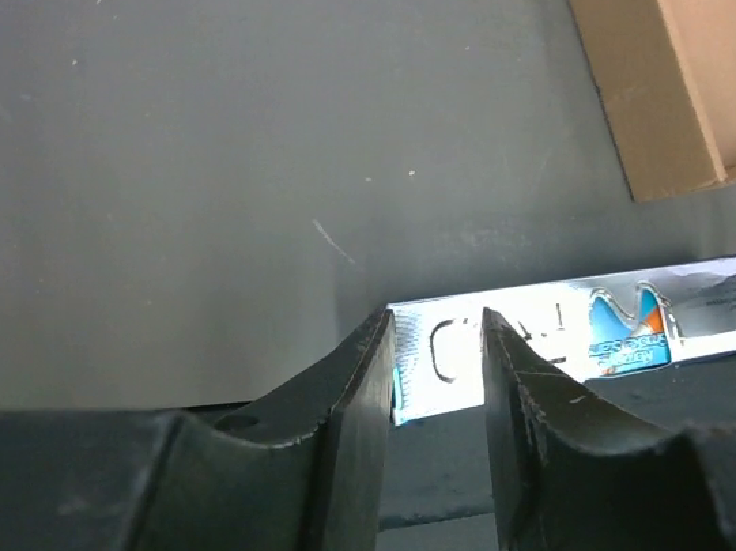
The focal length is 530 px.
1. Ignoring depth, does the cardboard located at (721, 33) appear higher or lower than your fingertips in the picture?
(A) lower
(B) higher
B
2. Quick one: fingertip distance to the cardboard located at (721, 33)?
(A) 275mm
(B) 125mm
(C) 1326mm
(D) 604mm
A
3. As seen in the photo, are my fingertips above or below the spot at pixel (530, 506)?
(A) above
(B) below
A
